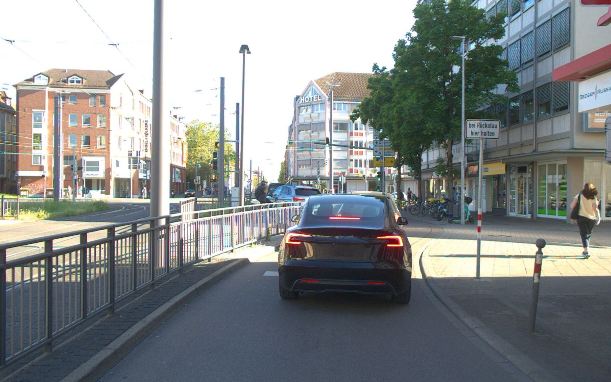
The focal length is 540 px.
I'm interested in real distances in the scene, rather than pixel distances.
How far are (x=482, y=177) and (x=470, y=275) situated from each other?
98.6 feet

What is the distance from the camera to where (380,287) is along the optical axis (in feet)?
22.3

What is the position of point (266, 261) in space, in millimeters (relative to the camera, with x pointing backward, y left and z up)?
(-11243, 820, -1404)

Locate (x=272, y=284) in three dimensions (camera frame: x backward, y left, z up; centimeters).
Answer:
(-882, 54, -144)

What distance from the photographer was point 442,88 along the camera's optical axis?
29264 millimetres

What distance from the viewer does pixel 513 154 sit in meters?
32.3

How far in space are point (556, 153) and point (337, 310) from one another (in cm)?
2100

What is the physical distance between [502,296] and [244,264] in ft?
16.3

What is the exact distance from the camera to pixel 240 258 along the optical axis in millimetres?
10850

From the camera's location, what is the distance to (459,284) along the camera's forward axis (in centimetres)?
883

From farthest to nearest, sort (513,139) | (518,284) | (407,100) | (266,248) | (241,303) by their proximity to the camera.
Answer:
(513,139)
(407,100)
(266,248)
(518,284)
(241,303)

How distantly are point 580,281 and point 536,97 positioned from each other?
22.8 metres

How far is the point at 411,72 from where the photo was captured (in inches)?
1129

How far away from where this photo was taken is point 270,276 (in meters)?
9.46

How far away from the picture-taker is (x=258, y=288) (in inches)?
332

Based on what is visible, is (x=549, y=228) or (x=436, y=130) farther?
(x=436, y=130)

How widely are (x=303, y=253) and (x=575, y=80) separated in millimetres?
6039

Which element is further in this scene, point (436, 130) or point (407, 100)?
point (407, 100)

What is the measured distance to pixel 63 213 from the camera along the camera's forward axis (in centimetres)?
2652

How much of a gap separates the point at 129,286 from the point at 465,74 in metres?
23.9

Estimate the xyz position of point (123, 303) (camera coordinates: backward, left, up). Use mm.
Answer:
(-6517, 2185, -1291)

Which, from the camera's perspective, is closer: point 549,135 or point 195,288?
point 195,288

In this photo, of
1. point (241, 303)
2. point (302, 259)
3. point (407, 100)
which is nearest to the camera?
point (302, 259)
